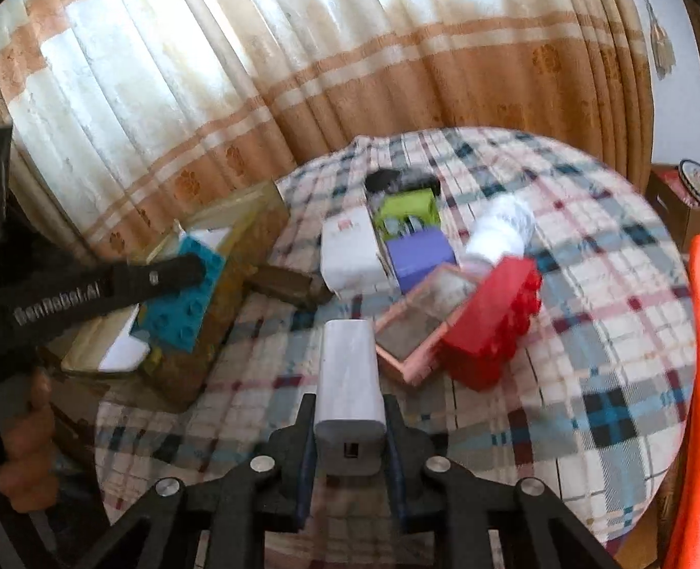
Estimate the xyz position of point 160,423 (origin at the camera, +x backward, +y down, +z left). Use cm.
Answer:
(-18.6, 9.9, 14.2)

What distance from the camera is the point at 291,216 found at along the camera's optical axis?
0.381 metres

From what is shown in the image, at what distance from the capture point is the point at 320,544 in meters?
0.091

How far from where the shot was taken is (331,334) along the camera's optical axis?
0.122 meters

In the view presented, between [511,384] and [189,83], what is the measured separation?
804 mm

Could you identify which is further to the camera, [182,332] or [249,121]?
[249,121]

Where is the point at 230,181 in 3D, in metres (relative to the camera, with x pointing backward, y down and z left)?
(-0.697, -0.256, 0.286)

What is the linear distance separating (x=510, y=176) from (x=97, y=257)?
1238mm

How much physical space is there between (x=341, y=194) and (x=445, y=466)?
1.124 ft

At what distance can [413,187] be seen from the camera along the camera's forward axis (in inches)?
10.35

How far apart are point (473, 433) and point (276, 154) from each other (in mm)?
711

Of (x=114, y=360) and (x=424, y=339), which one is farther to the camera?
(x=114, y=360)

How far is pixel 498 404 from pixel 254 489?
10.1 cm

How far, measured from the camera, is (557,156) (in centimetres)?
24.5

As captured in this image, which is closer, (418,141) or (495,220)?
(495,220)

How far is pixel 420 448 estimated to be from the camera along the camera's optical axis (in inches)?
3.09

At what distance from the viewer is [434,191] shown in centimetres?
26.9

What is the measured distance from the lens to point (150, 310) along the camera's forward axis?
0.137m

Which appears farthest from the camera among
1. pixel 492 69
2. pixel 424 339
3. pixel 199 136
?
pixel 199 136

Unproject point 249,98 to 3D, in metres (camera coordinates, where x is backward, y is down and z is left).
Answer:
(-0.579, -0.415, 0.215)

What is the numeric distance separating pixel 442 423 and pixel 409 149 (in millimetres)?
368

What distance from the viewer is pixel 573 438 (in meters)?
0.085

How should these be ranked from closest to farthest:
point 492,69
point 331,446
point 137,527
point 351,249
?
point 137,527, point 331,446, point 351,249, point 492,69
